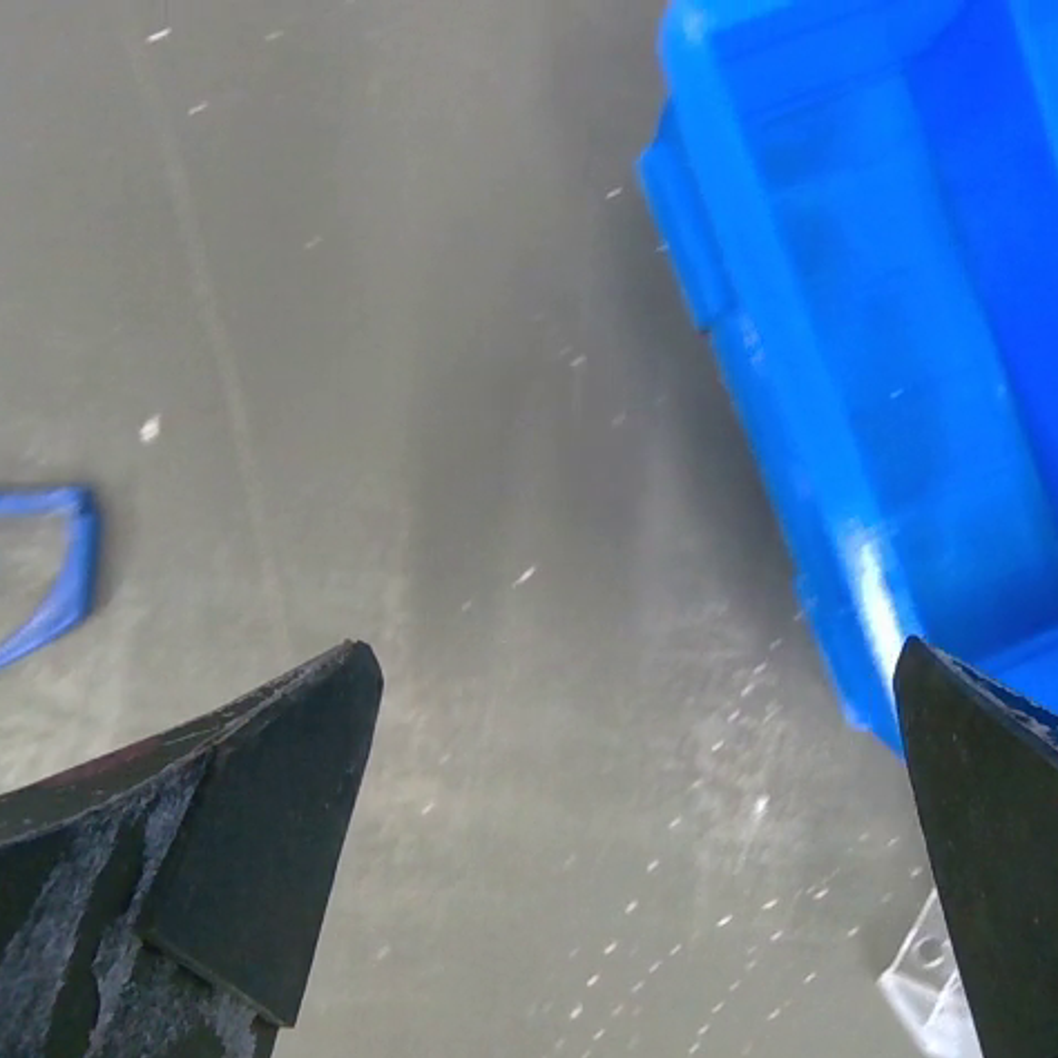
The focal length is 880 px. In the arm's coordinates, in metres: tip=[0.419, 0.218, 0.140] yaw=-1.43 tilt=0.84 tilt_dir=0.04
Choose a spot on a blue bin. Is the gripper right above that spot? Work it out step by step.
Blue bin: pixel (1023, 262)
Going straight down, the gripper lands at: (595, 595)
Offset right in the picture ≈ 0.116 m
Offset up in the picture ≈ 0.096 m
Picture right, in the arm's axes = (cos(yaw), sin(yaw)) = (cos(-1.43), sin(-1.43)) = (0.140, -0.990)
Picture up, in the arm's axes = (-sin(yaw), cos(yaw)) = (0.990, 0.140)
Move = offset right × picture right + offset up × picture up = 0.116 × (0.140, -0.990) + 0.096 × (0.990, 0.140) = (0.111, -0.101) m
Goal = tip + move = (0.419, 0.218) + (0.111, -0.101) = (0.530, 0.117) m
Distance to move = √(0.111² + (-0.101)²) = 0.150 m
Lined up (within 0.02 m)? 0.150 ≥ 0.02, so no
